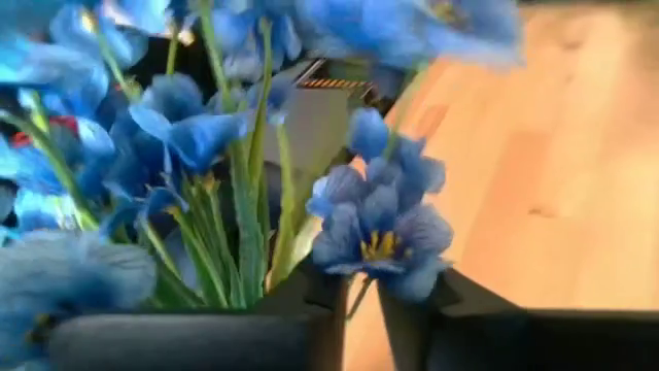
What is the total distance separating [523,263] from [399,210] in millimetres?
297

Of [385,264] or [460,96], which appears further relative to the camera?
[460,96]

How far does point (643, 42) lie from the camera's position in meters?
0.472

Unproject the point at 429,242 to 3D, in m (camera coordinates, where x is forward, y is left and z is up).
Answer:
(0.074, -0.023, -0.013)

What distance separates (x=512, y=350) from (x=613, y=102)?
1.704 feet

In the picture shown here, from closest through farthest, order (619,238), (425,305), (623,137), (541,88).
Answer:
1. (425,305)
2. (619,238)
3. (623,137)
4. (541,88)

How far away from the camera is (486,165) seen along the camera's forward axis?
41.1 cm

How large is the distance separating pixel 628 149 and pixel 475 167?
0.155 meters

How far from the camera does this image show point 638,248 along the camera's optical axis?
289 millimetres

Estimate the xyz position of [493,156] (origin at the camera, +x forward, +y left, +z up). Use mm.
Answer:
(416, -209, 34)

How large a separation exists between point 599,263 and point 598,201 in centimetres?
7.3

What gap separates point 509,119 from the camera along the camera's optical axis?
17.94 inches

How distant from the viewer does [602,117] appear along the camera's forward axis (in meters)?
0.402

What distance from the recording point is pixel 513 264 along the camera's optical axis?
0.316 metres

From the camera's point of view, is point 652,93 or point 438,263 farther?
point 652,93

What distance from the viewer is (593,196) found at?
33.5 cm

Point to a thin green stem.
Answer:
(361, 294)

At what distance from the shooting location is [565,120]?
0.419 meters
